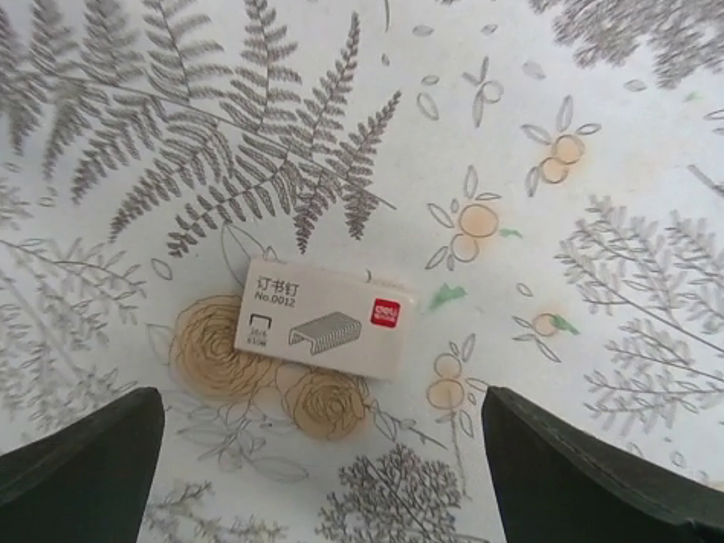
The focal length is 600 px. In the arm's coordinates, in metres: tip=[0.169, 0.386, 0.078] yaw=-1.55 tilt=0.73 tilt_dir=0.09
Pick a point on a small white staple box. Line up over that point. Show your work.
Small white staple box: pixel (307, 315)
Where the gripper would land: (333, 363)
Offset right in the picture ≈ -0.009 m
Offset up in the picture ≈ 0.015 m
Picture right, in the arm's axes = (cos(yaw), sin(yaw)) = (cos(-1.55), sin(-1.55)) = (0.021, -1.000)
Picture up, in the arm's axes = (-sin(yaw), cos(yaw)) = (1.000, 0.021)
Move = offset right × picture right + offset up × picture up = -0.009 × (0.021, -1.000) + 0.015 × (1.000, 0.021) = (0.015, 0.009) m
Target = tip + move = (0.169, 0.386) + (0.015, 0.009) = (0.184, 0.395) m
Length of the move = √(0.015² + 0.009²) = 0.017 m
Lined up to begin with (within 0.02 m)? 0.017 < 0.02, so yes
